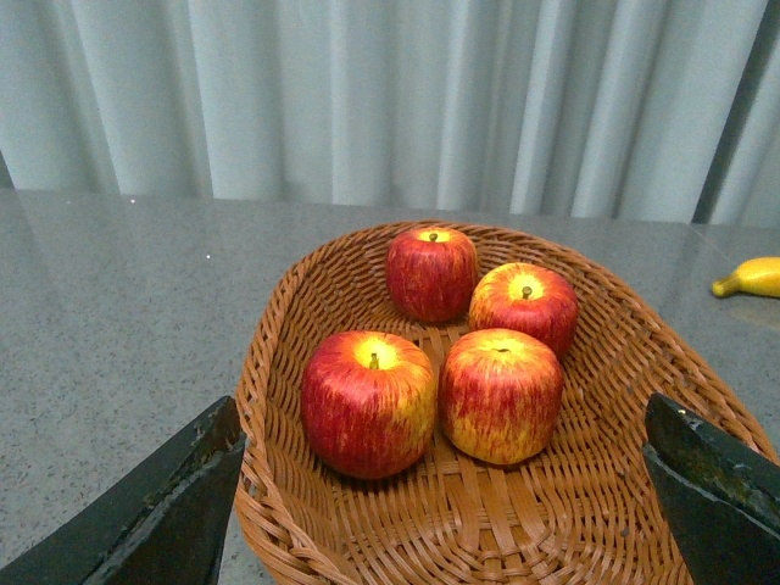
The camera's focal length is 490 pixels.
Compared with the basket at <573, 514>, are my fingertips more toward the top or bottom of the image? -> Top.
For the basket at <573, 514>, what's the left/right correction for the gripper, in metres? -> Right by 0.081 m.
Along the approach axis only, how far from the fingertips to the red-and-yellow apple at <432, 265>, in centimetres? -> ~22.9 cm.
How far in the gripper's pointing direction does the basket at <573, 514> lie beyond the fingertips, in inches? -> ~2.9 in.
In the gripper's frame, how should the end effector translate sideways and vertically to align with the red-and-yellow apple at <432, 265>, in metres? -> Right by 0.021 m; down by 0.080 m.
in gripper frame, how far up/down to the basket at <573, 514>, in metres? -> Down by 0.140 m.
